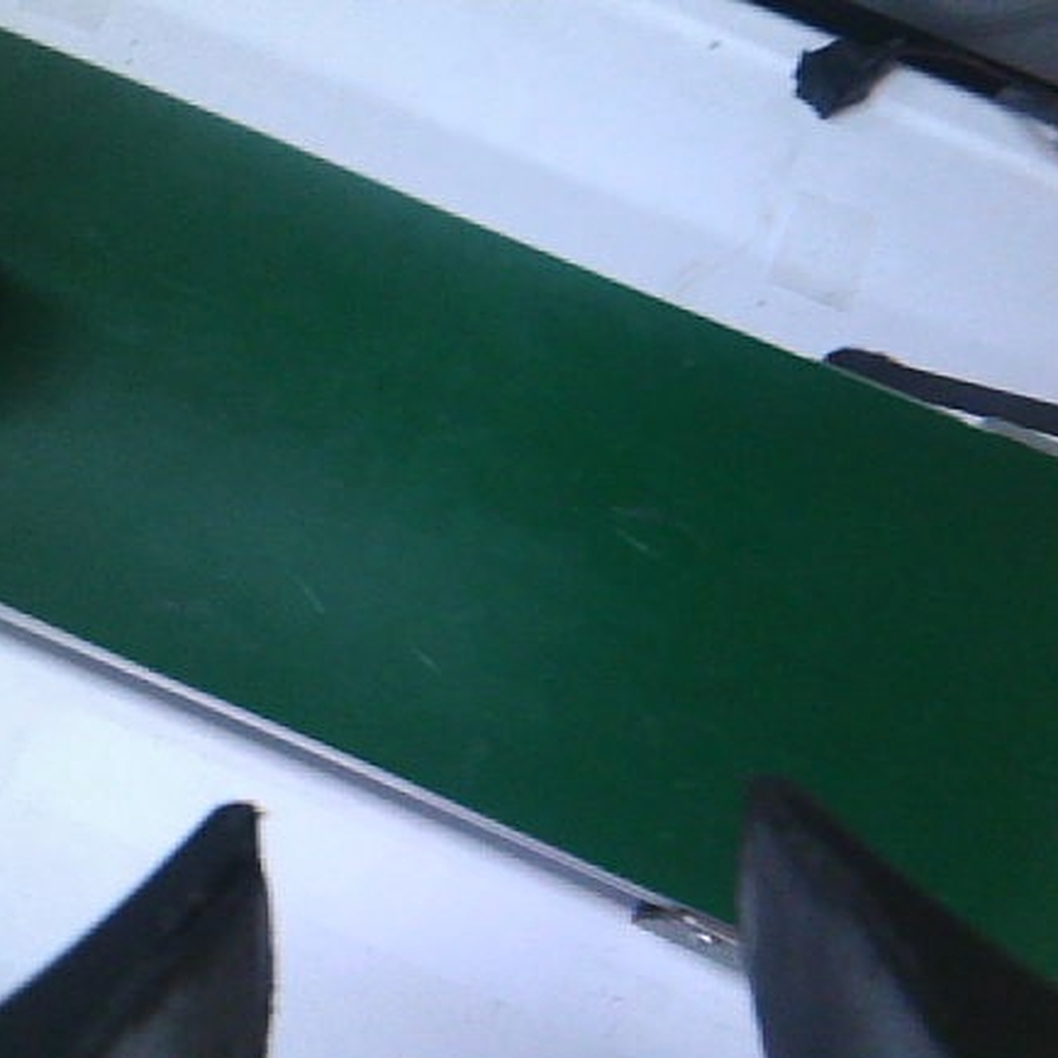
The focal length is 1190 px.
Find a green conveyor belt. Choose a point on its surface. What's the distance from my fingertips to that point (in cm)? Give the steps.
Where the fingertips would meet: pixel (515, 883), depth ~ 11.7 cm
Green conveyor belt: pixel (574, 554), depth ~ 30.7 cm
Forward = object depth - fingertip depth = 30.7 - 11.7 = 19.0 cm
Right of the fingertips ~ 1.6 cm
Down from the fingertips ~ -3.3 cm
Total distance = sqrt(forward**2 + right**2 + down**2) = sqrt(19.0**2 + 1.6**2 + (-3.3)**2) = 19.4 cm
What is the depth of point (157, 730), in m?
0.356
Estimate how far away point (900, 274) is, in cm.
41.7
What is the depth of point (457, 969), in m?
0.344
